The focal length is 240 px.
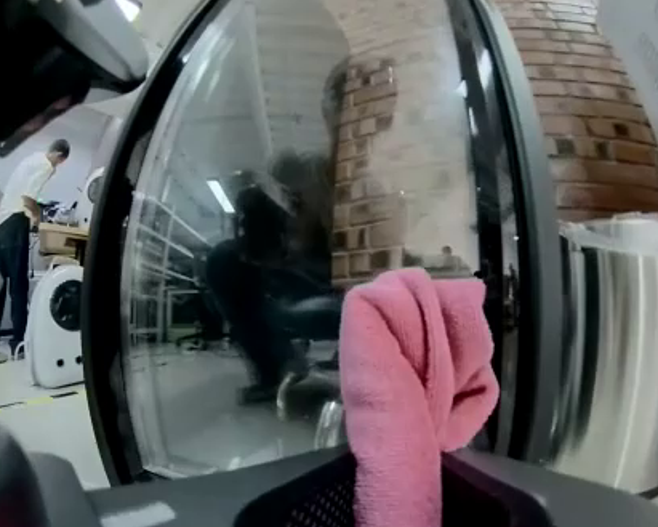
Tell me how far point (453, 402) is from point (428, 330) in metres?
0.031

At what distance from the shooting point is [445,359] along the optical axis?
0.071 m

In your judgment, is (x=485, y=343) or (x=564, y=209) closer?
(x=485, y=343)

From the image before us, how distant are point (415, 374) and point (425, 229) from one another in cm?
45.6

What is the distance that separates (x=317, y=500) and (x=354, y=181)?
0.614 m

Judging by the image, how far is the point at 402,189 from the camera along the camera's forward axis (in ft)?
1.731

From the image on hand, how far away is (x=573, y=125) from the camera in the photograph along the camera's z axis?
13.59 inches

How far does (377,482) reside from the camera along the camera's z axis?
0.051 meters

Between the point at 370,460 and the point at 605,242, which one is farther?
the point at 605,242

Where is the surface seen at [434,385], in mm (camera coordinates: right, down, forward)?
(34, 40, 68)

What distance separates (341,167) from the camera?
629 millimetres

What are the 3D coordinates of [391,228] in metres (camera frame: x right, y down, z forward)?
(0.132, -0.080, 0.524)

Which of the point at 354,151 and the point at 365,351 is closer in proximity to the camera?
the point at 365,351

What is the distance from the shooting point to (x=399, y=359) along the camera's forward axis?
0.241 ft

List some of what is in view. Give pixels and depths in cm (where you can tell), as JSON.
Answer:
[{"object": "cloth", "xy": [404, 438], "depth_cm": 5.6}, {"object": "red brick wall", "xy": [573, 85]}]

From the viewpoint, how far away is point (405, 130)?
0.555m

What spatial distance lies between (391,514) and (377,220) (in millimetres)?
538

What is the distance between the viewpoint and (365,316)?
0.278 feet
